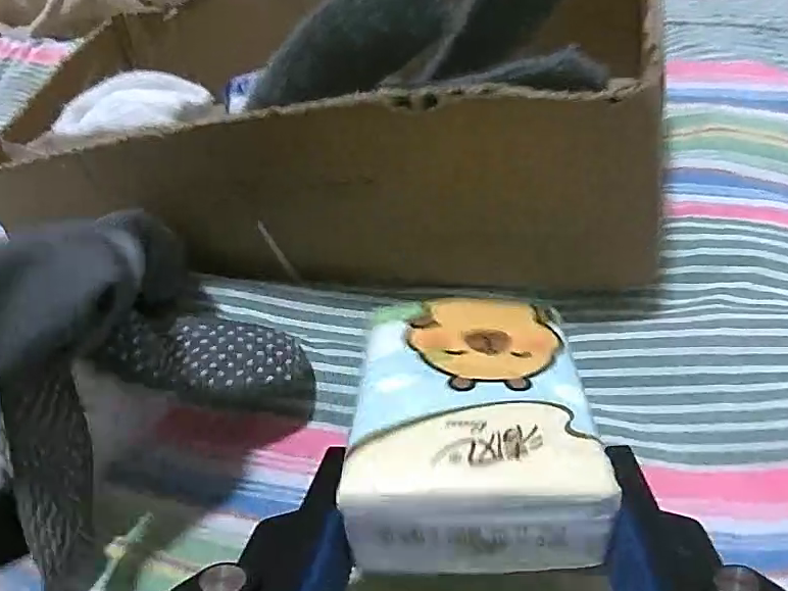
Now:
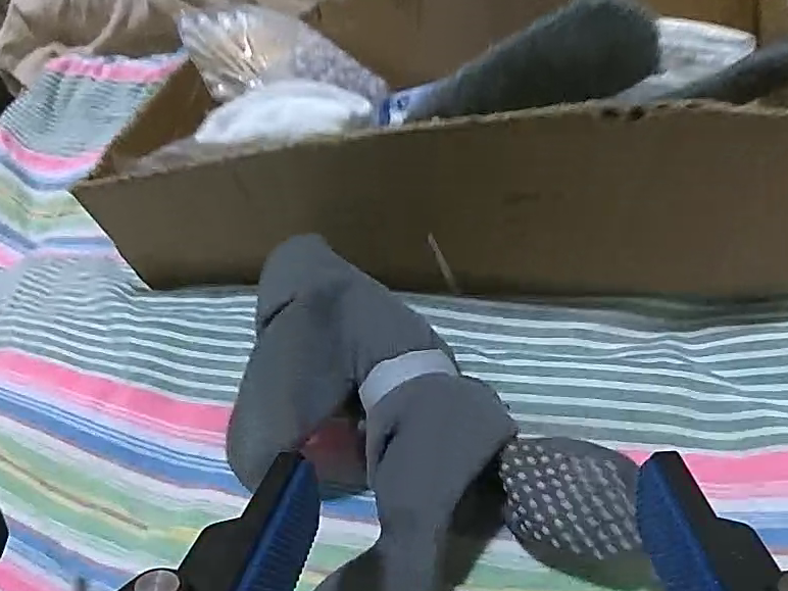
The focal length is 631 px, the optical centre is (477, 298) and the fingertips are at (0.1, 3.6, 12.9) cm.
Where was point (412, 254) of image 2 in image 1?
[249, 242]
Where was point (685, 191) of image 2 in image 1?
[496, 177]
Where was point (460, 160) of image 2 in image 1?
[271, 151]
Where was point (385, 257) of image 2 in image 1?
[222, 245]
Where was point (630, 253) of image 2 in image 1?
[461, 243]
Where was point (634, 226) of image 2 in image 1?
[452, 214]
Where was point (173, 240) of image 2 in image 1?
[44, 224]
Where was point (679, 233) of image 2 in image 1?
[500, 222]
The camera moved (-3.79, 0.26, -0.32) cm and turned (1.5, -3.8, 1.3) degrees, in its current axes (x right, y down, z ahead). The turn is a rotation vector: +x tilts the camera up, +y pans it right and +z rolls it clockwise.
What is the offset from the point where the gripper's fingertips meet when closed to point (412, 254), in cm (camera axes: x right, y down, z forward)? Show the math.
Same point in image 1: (249, 242)
Lens distortion: too large to triangulate
Depth: about 18.9 cm
Right of the camera = (x - centre x) * depth / focal length = (412 - 477) * 18.9 / 631 = -1.9 cm
Down from the camera = (y - centre y) * depth / focal length = (254 - 298) * 18.9 / 631 = -1.3 cm
From the fingertips = (right, down, depth) - fingertips = (-1.9, -1.3, 18.9) - (0.1, 3.6, 12.9) = (-2.0, -4.9, 6.0) cm
Is that point where the fingertips would close? no
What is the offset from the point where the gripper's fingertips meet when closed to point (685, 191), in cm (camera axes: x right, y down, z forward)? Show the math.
Same point in image 1: (496, 177)
Lens distortion: small
With the camera's turn undone = (496, 177) rotated by (-1.5, 3.8, -1.3) degrees = (535, 193)
Parallax in x = 535 - 685 = -150 px
Pixels from centre = 535 - 477 = 58 px
Depth = (focal length * move right - pixels from centre * move ahead) / parallax = (631 * (-3.79) - 58 * (-0.32)) / (-150) = (-2391.49 - (-18.56)) / (-150) = -2372.93 / (-150) = 15.8 cm
Right of the camera: about 5.5 cm
Down from the camera: about -2.8 cm
From the fingertips = (right, down, depth) - fingertips = (5.5, -2.8, 15.8) - (0.1, 3.6, 12.9) = (5.4, -6.4, 2.9) cm
Is that point where the fingertips would close? no
